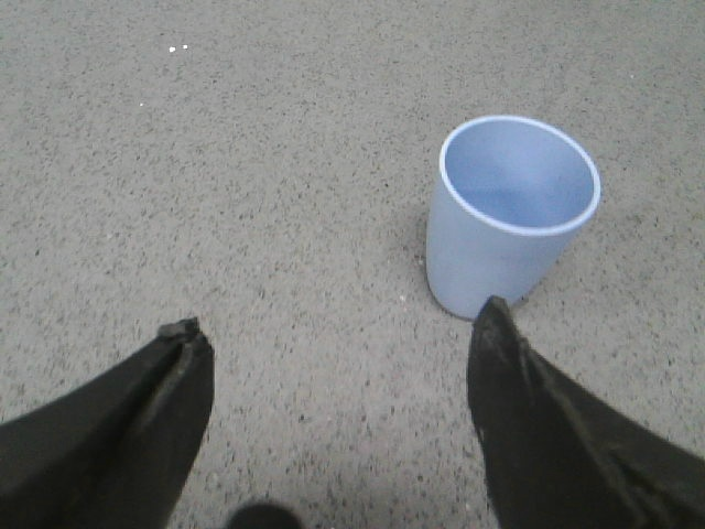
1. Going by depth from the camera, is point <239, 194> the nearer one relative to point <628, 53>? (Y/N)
Y
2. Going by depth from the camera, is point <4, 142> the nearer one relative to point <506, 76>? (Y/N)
Y
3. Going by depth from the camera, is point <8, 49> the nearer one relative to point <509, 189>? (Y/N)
N
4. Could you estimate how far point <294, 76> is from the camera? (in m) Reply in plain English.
The distance between the lens and point <294, 76> is 0.471 m.
